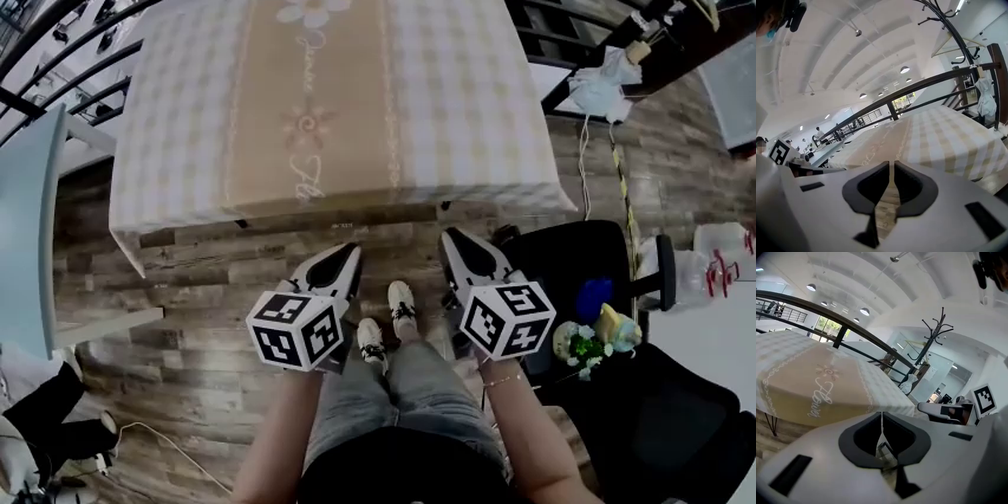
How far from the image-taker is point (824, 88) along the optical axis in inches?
140.84

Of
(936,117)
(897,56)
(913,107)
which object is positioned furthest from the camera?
(897,56)

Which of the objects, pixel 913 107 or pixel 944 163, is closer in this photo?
pixel 944 163

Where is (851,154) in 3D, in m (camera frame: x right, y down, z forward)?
(-0.213, 0.193, 0.483)

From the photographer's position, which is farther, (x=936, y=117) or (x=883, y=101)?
(x=883, y=101)

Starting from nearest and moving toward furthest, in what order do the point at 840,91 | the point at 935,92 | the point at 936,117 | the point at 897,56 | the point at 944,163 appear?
the point at 944,163 → the point at 936,117 → the point at 935,92 → the point at 897,56 → the point at 840,91

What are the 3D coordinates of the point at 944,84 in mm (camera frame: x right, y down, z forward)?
(1690, -1153, 1465)

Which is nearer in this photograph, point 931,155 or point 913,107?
point 931,155

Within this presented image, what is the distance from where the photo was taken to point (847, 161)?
1.350ft

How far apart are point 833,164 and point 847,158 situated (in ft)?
0.60

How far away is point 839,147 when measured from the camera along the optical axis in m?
1.03

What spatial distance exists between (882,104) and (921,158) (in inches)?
29.06

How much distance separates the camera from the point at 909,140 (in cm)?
31.3

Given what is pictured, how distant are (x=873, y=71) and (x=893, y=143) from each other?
5114 millimetres

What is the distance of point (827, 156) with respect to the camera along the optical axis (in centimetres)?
86.4

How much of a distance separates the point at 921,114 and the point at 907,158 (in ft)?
1.53

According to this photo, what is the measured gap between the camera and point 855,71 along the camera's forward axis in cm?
361.2

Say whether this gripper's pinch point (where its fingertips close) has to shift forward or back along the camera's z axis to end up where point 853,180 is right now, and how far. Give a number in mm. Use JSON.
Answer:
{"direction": "back", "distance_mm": 47}

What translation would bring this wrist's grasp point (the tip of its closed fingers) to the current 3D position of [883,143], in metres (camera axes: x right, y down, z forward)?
(0.005, 0.047, 0.308)

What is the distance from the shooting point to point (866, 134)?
0.82 metres

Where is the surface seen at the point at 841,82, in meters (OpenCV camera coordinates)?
(-2.513, -2.586, 3.929)

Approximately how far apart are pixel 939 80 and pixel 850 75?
4.70m

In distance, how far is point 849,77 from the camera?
12.526ft

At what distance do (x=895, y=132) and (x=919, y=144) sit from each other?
242 millimetres

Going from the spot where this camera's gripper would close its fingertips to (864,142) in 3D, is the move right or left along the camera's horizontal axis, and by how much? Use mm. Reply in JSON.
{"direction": "left", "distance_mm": 141}

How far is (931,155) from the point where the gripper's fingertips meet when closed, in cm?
16.4

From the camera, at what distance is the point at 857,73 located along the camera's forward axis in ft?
12.36
